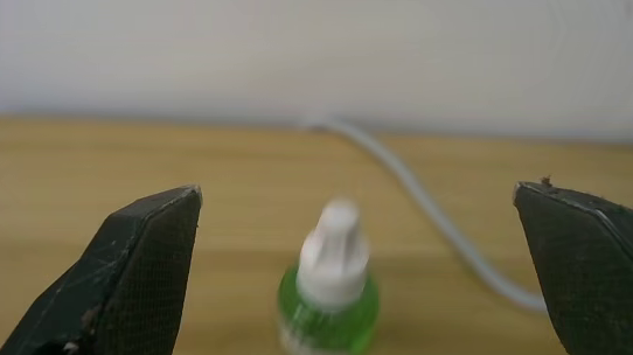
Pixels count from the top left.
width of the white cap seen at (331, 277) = 1 inch.
